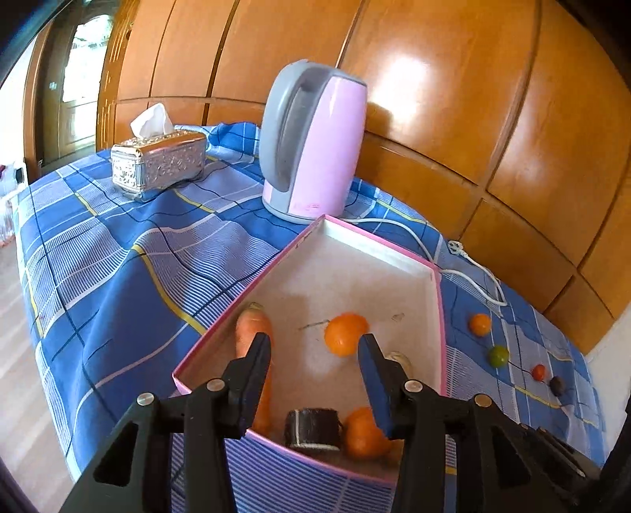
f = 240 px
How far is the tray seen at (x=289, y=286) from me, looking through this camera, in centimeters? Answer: 25.6
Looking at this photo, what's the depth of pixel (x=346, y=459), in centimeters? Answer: 13.0
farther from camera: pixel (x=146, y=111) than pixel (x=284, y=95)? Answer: Yes
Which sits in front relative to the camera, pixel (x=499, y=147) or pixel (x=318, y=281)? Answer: pixel (x=318, y=281)
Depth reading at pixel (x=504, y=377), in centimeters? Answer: 23.9
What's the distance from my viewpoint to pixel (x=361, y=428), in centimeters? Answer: 12.4
